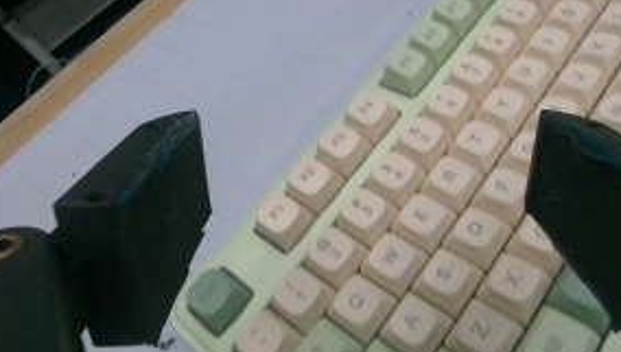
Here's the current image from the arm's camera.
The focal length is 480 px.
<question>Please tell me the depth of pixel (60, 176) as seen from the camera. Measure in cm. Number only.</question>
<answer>31.6</answer>
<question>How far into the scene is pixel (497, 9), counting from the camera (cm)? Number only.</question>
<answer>21.1</answer>
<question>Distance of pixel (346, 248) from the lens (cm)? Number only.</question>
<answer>16.6</answer>
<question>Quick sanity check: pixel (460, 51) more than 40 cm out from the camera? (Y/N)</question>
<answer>N</answer>
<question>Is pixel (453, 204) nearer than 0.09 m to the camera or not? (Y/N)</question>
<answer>N</answer>
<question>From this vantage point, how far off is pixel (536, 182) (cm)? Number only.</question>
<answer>9.8</answer>
